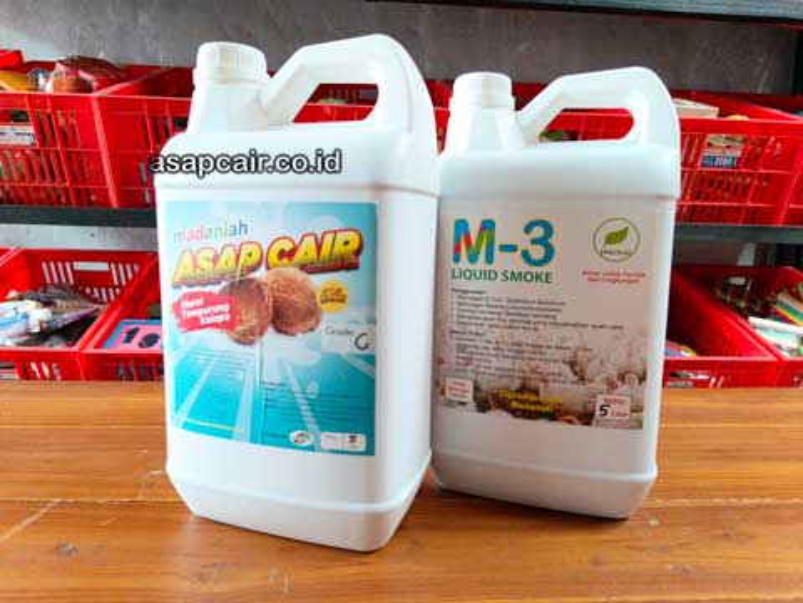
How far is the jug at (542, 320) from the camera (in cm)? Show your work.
Edges: (570, 74), (537, 507)
Actual size: about 35.2 cm
Apparent size = sqrt((570 - 537)^2 + (507 - 74)^2) = 434 px
Focal length: about 530 px
Depth = focal length * actual size / apparent size = 530 * 35.2 / 434 = 43.0 cm
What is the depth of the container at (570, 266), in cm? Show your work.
Edges: (576, 73), (540, 507)
Actual size: about 35.3 cm
Apparent size = sqrt((576 - 540)^2 + (507 - 73)^2) = 435 px
Depth = focal length * actual size / apparent size = 530 * 35.3 / 435 = 43.0 cm
